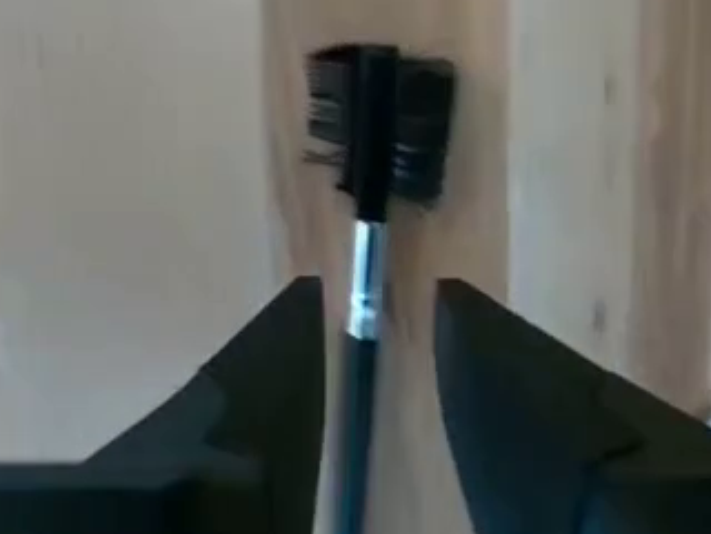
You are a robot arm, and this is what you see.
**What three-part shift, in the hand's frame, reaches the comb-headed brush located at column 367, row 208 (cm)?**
Left by 0.3 cm; up by 1.1 cm; forward by 1.8 cm

